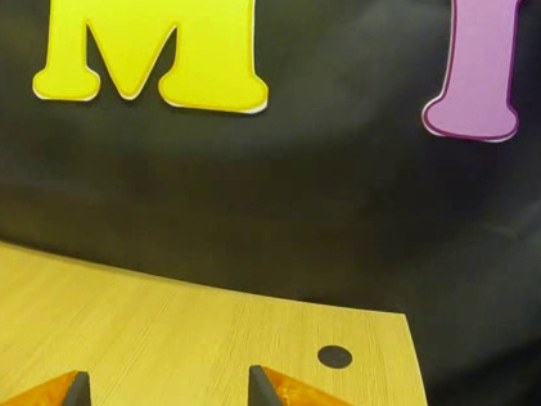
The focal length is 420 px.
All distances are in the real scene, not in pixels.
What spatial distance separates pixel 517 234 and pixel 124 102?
0.637 m

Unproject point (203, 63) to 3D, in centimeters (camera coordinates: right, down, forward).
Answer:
(-8.0, -20.7, 50.6)

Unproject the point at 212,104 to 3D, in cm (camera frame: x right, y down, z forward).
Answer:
(-7.3, -14.8, 52.9)

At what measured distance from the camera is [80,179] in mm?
595

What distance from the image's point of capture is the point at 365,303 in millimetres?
683

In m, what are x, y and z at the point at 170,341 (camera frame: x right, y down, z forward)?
(-0.137, 0.228, 0.552)

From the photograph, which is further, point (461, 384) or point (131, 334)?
point (461, 384)

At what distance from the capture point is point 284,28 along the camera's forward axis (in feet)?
1.576

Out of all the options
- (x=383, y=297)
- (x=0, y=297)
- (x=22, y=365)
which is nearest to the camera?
(x=22, y=365)

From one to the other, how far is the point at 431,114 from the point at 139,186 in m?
0.434

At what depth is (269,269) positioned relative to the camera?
65.4cm

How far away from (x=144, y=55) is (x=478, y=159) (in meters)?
0.488

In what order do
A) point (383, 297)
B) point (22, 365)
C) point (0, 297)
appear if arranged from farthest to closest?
point (383, 297), point (0, 297), point (22, 365)

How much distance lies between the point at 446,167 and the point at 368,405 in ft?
1.228

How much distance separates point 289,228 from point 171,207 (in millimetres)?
181

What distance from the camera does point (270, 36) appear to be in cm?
48.6

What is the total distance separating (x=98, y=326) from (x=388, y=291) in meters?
0.467

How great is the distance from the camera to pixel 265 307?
0.674 metres

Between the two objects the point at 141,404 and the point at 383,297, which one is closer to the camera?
the point at 141,404

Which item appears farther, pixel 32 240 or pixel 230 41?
pixel 32 240

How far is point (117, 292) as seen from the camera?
2.086ft

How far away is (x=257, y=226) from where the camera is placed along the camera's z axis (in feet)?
2.010

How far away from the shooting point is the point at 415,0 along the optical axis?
17.59 inches
